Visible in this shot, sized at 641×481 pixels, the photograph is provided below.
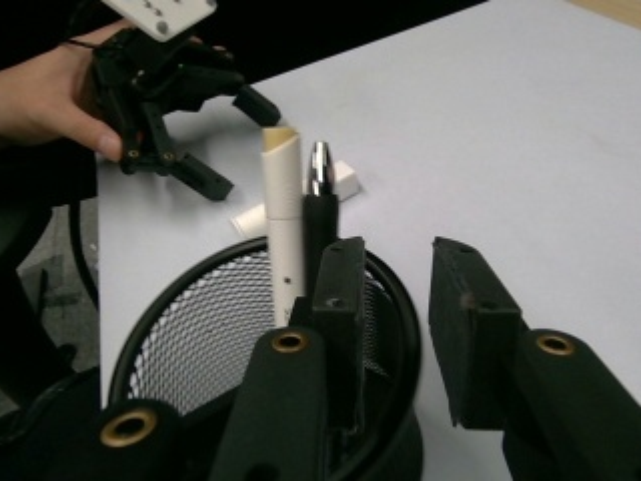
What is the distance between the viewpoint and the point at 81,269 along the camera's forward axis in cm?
50.3

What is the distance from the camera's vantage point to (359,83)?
0.412m

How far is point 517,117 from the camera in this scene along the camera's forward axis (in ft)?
1.077

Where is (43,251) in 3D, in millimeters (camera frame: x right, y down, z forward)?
(-865, 35, 1427)

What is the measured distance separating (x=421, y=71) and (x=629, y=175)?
0.689 ft

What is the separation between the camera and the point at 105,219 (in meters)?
0.346

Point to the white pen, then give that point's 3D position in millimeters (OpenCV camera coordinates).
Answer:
(283,231), at (-11, -3, 139)

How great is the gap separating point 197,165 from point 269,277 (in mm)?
178

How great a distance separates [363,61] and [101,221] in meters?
0.285

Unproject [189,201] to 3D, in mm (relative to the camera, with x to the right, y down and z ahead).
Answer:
(-99, -30, 341)

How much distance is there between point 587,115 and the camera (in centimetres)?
31.4

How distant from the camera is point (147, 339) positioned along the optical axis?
0.143 meters

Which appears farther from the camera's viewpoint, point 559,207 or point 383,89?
point 383,89

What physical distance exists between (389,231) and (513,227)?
0.076m

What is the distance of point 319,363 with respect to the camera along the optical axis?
66 millimetres

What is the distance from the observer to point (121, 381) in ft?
0.433

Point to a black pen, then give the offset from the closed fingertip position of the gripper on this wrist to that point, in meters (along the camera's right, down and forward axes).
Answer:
(321,215), offset (-0.017, -0.014, 0.019)

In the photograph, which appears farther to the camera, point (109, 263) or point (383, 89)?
point (383, 89)

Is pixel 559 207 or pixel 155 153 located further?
pixel 155 153

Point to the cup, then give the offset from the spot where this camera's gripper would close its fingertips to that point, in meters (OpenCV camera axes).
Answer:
[201,331], offset (-0.060, 0.026, 0.049)
